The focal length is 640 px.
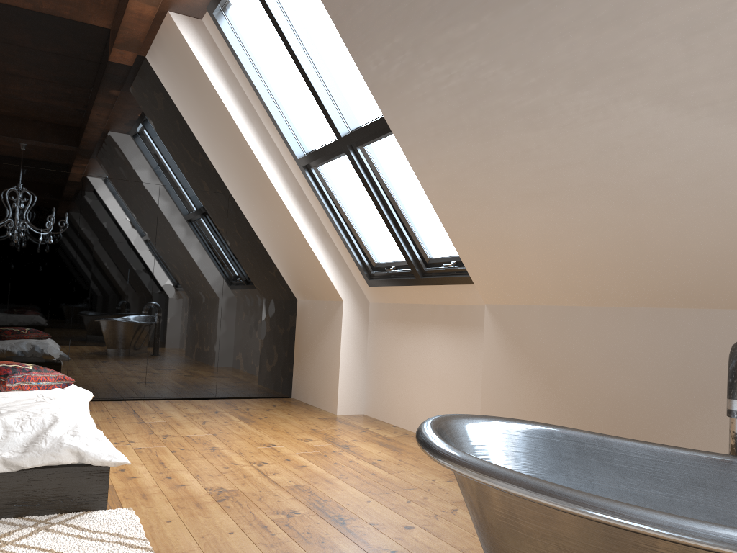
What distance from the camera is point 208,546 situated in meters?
2.41

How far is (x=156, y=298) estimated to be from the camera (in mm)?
5954

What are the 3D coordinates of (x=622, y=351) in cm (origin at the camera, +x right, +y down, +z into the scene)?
(118, 35, 297)

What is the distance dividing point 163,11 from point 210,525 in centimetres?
402

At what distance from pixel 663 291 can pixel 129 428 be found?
11.9ft

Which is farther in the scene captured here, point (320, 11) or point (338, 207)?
point (338, 207)

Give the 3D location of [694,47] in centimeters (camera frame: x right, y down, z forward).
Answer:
(105, -74, 206)

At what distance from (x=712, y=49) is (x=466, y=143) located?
4.28ft

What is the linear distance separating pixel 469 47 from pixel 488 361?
6.05ft

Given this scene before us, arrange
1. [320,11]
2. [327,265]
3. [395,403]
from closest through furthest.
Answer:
[320,11], [395,403], [327,265]

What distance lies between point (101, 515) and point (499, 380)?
2190 mm

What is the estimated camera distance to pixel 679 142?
2.29 meters

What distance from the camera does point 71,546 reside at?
2.29 meters

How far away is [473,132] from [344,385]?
312 cm

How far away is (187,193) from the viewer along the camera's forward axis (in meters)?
6.11

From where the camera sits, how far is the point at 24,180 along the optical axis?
5.47 m

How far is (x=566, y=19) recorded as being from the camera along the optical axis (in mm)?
2352

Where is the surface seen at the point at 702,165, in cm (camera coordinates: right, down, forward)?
(119, -39, 227)

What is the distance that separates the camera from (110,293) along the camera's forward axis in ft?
18.9

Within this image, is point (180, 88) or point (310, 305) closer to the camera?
point (180, 88)

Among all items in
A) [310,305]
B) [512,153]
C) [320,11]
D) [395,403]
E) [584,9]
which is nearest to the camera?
[584,9]

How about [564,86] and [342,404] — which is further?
[342,404]

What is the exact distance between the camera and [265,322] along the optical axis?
6.45m
